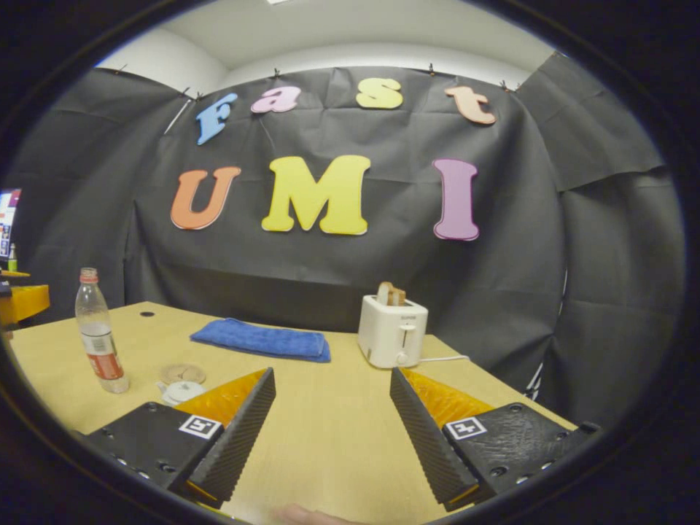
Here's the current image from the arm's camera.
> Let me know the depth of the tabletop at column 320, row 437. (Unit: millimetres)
232 mm
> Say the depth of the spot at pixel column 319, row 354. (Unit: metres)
0.517 m
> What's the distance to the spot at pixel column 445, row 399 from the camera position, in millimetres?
100 mm
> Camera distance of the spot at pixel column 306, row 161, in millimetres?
777 mm
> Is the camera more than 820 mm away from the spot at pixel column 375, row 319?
no
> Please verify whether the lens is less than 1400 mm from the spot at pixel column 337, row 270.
yes
